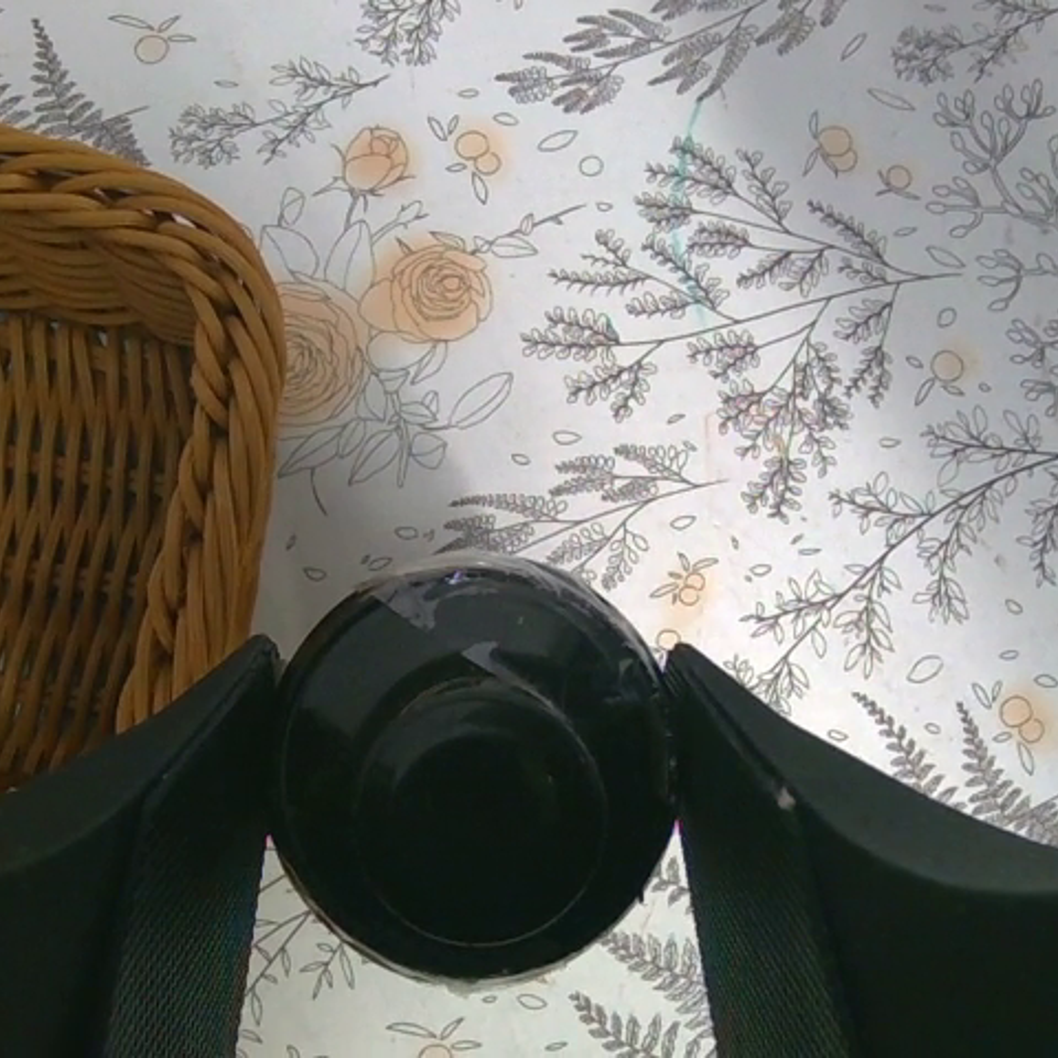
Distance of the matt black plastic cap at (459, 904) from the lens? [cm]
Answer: 11.3 cm
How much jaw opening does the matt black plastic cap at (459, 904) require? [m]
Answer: 0.051 m
